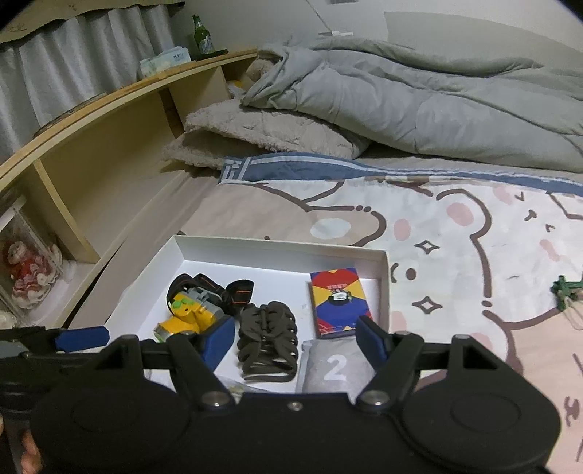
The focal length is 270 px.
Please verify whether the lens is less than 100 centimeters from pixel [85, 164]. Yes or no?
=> Yes
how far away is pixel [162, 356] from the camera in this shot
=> 8.0 centimeters
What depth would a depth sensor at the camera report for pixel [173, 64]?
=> 67.7 centimeters
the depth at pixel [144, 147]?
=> 80.0 centimeters
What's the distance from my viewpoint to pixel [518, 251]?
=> 30.6 centimeters
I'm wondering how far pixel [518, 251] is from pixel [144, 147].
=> 106.7 centimeters
